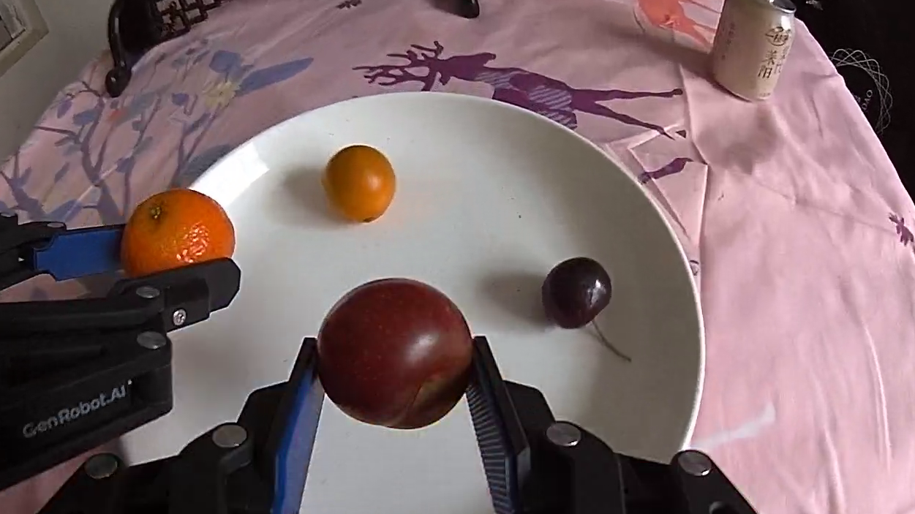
Q1. How wide is the dark red plum at 396,363 where the fingers would close on it in centimeters? Answer in a sentence.
A1. The real width of the dark red plum at 396,363 is roughly 3.7 centimetres.

Q2. Can I get the width of the small orange fruit at 360,183 in centimeters? Answer in a sentence.
A2. The real width of the small orange fruit at 360,183 is roughly 3.6 centimetres.

Q3. Find the distance between the cherry at 577,290 and the small orange fruit at 360,183. Answer in centimeters. Answer in a sentence.
A3. The vector from the cherry at 577,290 to the small orange fruit at 360,183 has a length of 10.8 centimetres.

Q4. Who's farther from the camera here, the dark red plum at 396,363 or the small orange fruit at 360,183? Answer in a sentence.
A4. Between the dark red plum at 396,363 and the small orange fruit at 360,183, the object deeper in the scene is the small orange fruit.

Q5. What's the range from the camera to the can at 755,39 in centimeters? Answer in a sentence.
A5. The distance between the lens and the can at 755,39 is 23.0 centimetres.

